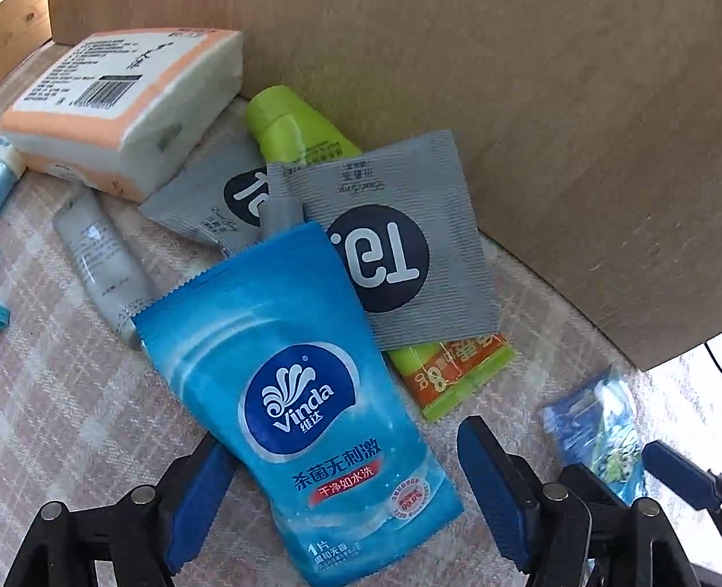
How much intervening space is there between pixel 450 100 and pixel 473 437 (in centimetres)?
11.8

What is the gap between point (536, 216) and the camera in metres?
0.133

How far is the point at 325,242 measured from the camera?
11.0 centimetres

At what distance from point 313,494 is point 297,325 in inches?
2.09

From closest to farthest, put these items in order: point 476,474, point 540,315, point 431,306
point 476,474
point 431,306
point 540,315

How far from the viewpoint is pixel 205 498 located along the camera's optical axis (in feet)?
0.246

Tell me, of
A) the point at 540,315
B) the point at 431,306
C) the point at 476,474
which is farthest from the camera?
the point at 540,315

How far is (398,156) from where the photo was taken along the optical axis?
0.374 ft

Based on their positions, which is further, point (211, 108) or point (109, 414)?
point (211, 108)

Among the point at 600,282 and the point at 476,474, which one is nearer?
the point at 476,474

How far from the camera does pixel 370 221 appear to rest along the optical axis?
119 mm

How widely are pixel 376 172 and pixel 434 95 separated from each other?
0.136 ft

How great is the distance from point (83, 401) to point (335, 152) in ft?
0.471

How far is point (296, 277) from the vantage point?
10.4 cm

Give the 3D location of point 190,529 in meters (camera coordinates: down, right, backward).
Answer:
(0.056, -0.041, -0.063)

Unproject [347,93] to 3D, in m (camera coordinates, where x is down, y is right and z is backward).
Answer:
(-0.085, -0.005, -0.133)

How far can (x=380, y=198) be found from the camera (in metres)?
0.117

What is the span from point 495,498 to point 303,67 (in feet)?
0.567

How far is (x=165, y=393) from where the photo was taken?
11.2 cm

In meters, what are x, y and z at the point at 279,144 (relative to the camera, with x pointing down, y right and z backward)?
(-0.059, -0.032, -0.129)

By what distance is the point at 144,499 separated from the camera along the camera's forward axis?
0.061m

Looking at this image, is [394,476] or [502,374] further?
[502,374]

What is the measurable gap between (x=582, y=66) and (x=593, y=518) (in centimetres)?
13.1
